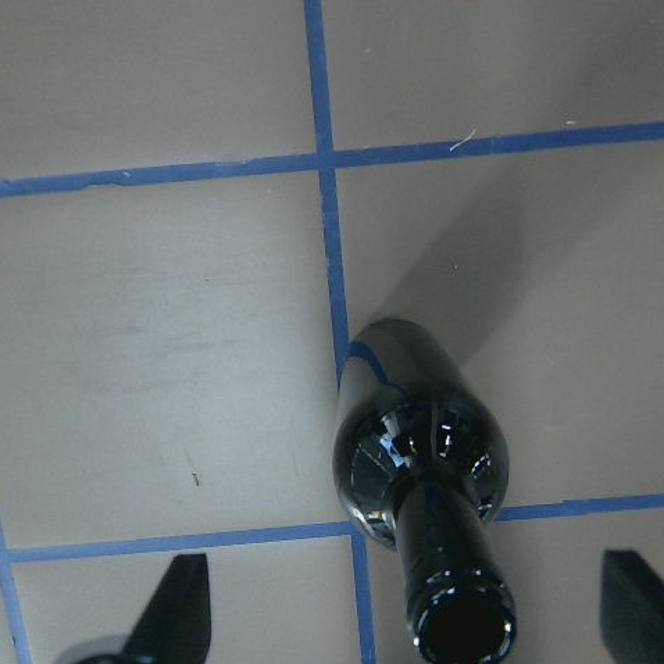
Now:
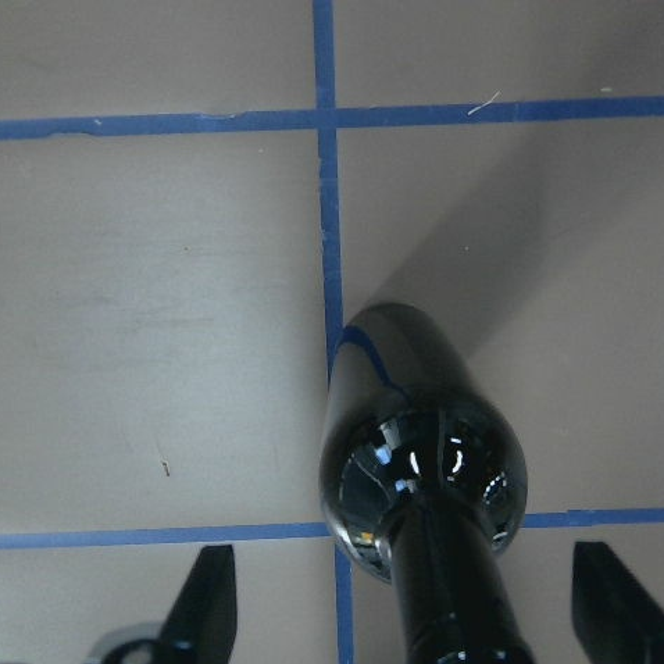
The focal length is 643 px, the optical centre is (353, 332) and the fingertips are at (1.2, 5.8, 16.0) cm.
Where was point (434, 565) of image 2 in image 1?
[426, 518]
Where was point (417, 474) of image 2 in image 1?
[413, 452]
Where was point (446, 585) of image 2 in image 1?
[436, 533]
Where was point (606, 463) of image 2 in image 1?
[595, 455]
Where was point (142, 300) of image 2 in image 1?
[169, 328]
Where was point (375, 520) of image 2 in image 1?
[380, 495]
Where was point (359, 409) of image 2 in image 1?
[363, 405]
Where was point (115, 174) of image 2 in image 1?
[143, 218]
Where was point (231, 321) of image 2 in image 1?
[249, 342]
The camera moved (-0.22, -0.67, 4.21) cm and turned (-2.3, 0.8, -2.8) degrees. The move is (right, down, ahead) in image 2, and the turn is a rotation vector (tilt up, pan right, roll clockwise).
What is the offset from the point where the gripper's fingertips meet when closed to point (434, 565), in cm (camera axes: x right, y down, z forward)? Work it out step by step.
In image 1: (426, 518)
Lens distortion: small
Corrected for the turn = (426, 518) rotated by (2.3, -0.8, 2.8) degrees = (408, 493)
Shift in y = 493 - 565 = -72 px
Pixels from centre = 493 - 332 = 161 px
Depth = (focal length * move down - pixels from centre * move ahead) / shift = (643 * (-0.67) - 161 * 4.21) / (-72) = (-430.81 - 677.81) / (-72) = -1108.62 / (-72) = 15.4 cm
Right of the camera = (x - centre x) * depth / focal length = (434 - 353) * 15.4 / 643 = 1.9 cm
Down from the camera = (y - centre y) * depth / focal length = (565 - 332) * 15.4 / 643 = 5.6 cm
Offset = (right, down, depth) - fingertips = (1.9, 5.6, 15.4) - (1.2, 5.8, 16.0) = (0.7, -0.2, -0.6) cm
Between the fingers? yes
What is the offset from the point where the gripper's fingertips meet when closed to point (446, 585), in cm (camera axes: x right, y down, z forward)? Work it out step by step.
In image 1: (436, 533)
Lens distortion: small
Corrected for the turn = (436, 533) rotated by (2.3, -0.8, 2.8) degrees = (417, 508)
Shift in y = 508 - 585 = -77 px
Pixels from centre = 508 - 332 = 176 px
Depth = (focal length * move down - pixels from centre * move ahead) / shift = (643 * (-0.67) - 176 * 4.21) / (-77) = (-430.81 - 740.96) / (-77) = -1171.77 / (-77) = 15.2 cm
Right of the camera = (x - centre x) * depth / focal length = (446 - 353) * 15.2 / 643 = 2.2 cm
Down from the camera = (y - centre y) * depth / focal length = (585 - 332) * 15.2 / 643 = 6.0 cm
Offset = (right, down, depth) - fingertips = (2.2, 6.0, 15.2) - (1.2, 5.8, 16.0) = (1.0, 0.2, -0.8) cm
Between the fingers? yes
